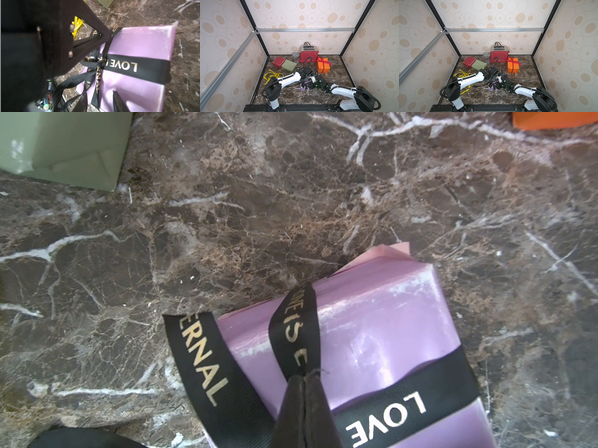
Does reaching the black ribbon bow near (403, 408) mean moving the hand left or right?

right

